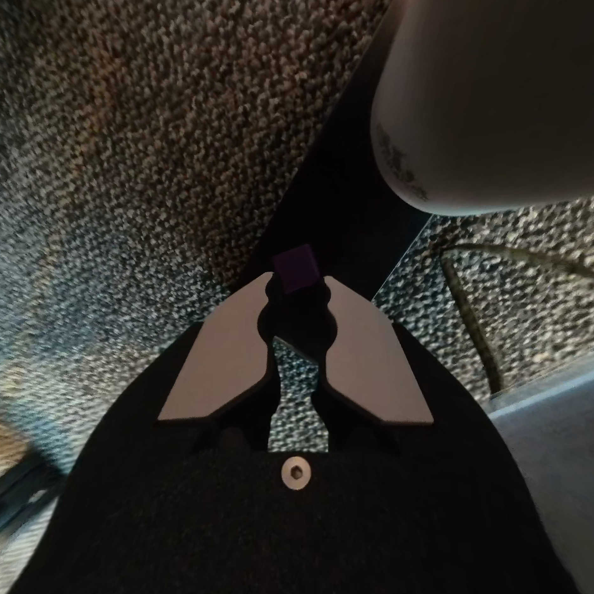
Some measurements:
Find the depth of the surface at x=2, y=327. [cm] 22.6cm
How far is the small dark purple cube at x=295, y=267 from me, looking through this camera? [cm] 13.0cm
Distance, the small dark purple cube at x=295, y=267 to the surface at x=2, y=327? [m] 0.277m
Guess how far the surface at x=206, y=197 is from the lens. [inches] 7.0in
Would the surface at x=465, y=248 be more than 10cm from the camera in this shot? yes
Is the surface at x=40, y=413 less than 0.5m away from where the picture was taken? yes
